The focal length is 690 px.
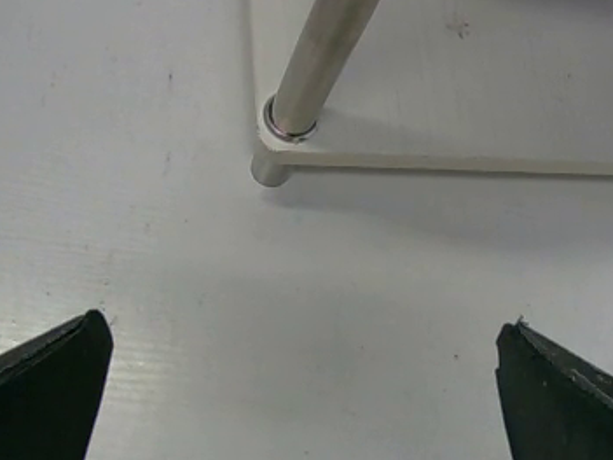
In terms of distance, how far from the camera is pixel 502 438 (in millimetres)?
409

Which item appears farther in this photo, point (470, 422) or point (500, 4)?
point (500, 4)

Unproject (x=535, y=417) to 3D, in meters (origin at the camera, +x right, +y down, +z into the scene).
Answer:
(0.041, 0.034, 0.121)

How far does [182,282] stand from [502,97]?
219 mm

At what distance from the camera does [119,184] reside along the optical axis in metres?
0.404

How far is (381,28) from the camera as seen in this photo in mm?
405

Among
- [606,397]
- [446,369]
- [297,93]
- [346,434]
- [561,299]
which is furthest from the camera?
[561,299]

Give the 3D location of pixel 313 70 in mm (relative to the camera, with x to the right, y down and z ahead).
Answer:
(3, -72, 312)

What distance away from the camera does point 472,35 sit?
42.1 centimetres

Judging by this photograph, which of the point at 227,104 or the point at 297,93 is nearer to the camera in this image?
the point at 297,93

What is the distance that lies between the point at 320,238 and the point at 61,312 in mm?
155

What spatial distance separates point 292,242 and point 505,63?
0.171m

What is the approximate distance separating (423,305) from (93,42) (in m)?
0.261

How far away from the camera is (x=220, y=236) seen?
40.7 cm

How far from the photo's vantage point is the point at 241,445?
0.371m

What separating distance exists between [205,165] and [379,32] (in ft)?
0.428

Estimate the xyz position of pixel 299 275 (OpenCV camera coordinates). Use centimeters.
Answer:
(-0.4, 2.7, 41.1)

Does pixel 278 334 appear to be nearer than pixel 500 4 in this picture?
Yes

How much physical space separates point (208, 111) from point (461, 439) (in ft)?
0.833

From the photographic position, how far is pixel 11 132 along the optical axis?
0.399 m

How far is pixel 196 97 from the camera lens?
0.434m

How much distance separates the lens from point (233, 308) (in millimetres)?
395

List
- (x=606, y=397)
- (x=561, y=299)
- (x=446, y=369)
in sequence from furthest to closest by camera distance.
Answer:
(x=561, y=299)
(x=446, y=369)
(x=606, y=397)
